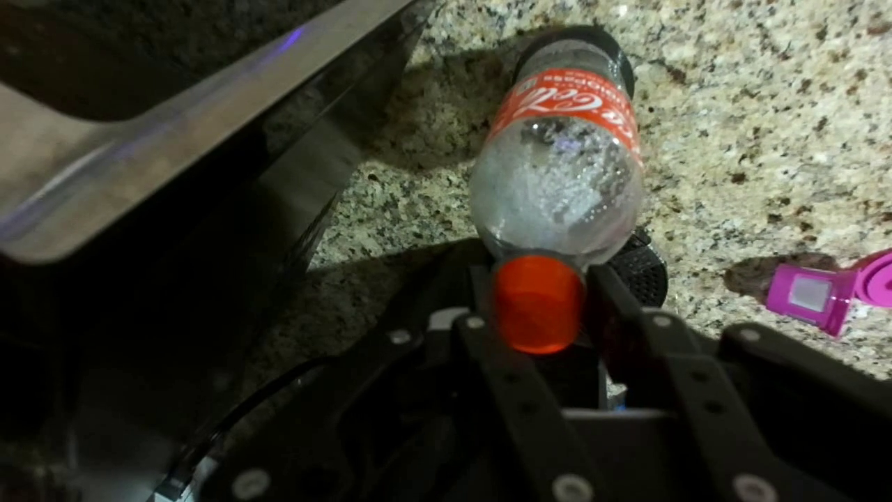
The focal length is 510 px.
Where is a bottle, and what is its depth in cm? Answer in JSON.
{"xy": [555, 175], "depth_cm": 18.9}
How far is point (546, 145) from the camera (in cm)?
19.4
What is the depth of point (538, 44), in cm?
30.3
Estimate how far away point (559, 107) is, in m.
0.20
